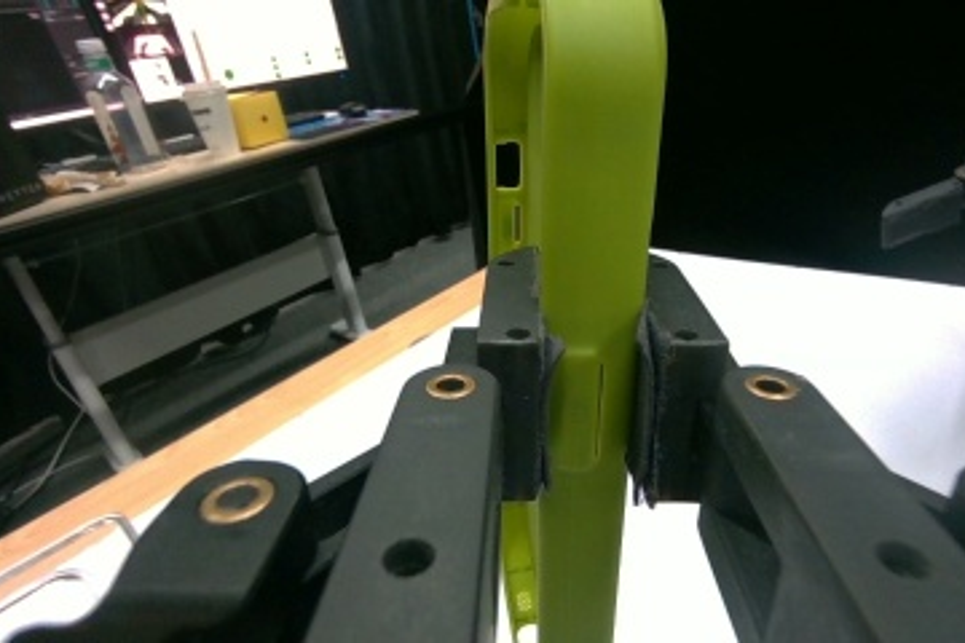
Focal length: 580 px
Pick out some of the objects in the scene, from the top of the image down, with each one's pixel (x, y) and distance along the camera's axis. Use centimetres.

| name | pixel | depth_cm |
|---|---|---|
| computer monitor | [237, 44] | 152.1 |
| white cup | [207, 103] | 117.4 |
| yellow box | [258, 116] | 125.3 |
| clear plastic bottle | [124, 124] | 115.7 |

